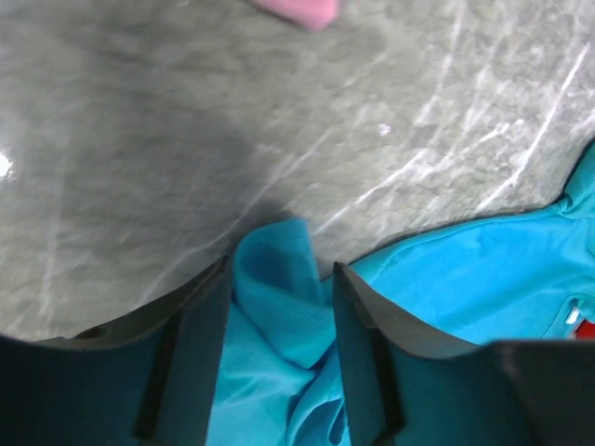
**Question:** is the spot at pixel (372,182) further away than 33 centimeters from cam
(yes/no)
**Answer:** No

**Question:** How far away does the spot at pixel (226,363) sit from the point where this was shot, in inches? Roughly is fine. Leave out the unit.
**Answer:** 7

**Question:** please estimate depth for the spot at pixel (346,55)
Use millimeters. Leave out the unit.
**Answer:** 163

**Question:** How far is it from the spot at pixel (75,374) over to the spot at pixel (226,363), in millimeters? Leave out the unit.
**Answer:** 151

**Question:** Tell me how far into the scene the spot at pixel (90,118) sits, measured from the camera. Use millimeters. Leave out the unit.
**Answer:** 127

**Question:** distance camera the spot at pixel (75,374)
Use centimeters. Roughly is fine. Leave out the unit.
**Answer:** 5

